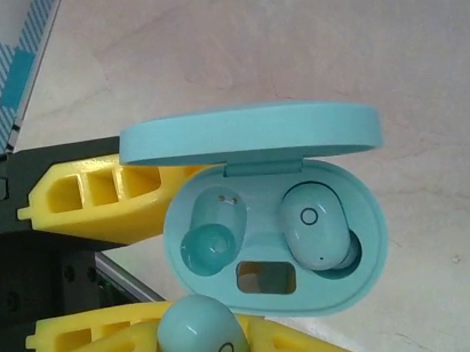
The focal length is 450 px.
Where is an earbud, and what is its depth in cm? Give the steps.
Pixel: (315, 229)
Opposite edges: (299, 185), (331, 269)
Apparent span = √((331 − 299)² + (269 − 185)²) = 90 px
Actual span ≈ 2.1 cm
Distance = focal length × actual span ÷ apparent span = 450 × 2.1 ÷ 90 = 10.5 cm
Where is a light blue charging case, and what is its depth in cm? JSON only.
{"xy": [262, 145], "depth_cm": 8.3}
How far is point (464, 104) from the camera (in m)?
0.32
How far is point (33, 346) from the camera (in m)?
0.12
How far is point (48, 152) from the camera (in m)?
0.14
